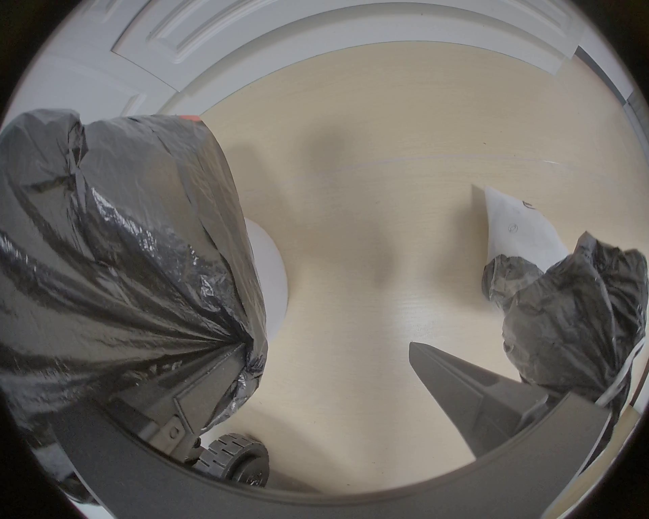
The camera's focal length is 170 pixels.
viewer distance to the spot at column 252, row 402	21.7 cm
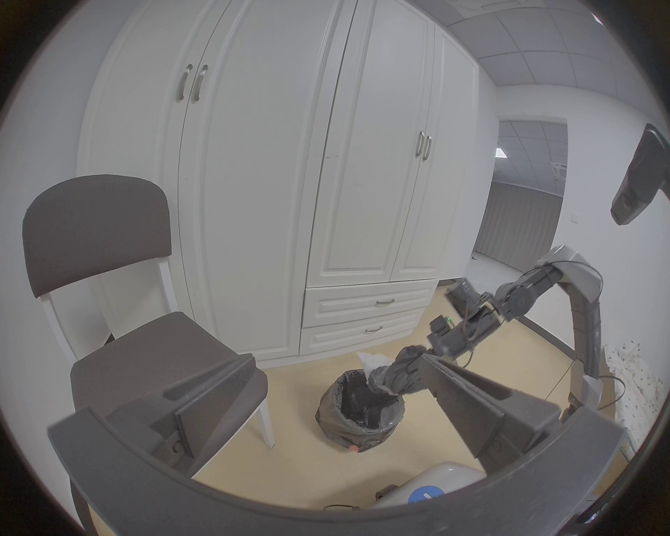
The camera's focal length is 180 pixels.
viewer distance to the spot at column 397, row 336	108.3 cm
